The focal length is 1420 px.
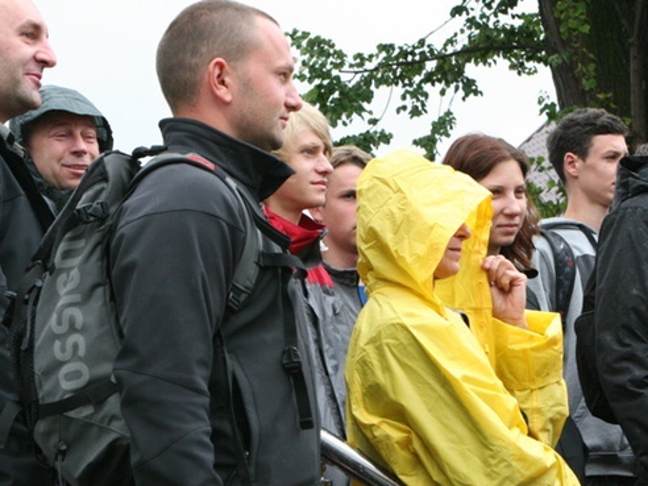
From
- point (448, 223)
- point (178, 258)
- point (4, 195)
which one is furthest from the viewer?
point (448, 223)

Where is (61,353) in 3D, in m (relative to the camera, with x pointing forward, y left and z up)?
(3.09, 0.57, -0.24)

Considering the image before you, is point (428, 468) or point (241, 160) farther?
point (428, 468)

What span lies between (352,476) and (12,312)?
1.29 meters

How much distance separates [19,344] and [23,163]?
82 centimetres

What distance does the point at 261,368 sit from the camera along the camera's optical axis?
10.5ft

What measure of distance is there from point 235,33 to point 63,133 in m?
2.21

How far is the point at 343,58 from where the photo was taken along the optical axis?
713 inches

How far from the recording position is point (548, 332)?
203 inches

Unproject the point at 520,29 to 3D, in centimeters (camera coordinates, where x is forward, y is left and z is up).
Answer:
(1830, -254, 276)

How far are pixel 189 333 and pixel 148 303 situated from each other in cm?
11

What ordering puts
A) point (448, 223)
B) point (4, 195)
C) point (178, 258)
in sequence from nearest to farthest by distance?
1. point (178, 258)
2. point (4, 195)
3. point (448, 223)

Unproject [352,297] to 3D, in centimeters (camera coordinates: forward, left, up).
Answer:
(569, -11, -22)

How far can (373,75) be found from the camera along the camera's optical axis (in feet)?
60.3

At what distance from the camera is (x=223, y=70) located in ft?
11.7

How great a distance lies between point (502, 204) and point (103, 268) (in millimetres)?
3100

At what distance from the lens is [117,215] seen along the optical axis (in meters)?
3.18

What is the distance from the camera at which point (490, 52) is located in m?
18.5

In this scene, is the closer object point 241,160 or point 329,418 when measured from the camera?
point 241,160

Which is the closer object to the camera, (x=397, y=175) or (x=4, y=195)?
(x=4, y=195)

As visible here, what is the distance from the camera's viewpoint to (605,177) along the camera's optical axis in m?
7.00

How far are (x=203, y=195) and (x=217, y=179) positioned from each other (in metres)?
0.08

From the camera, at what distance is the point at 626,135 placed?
7529 mm
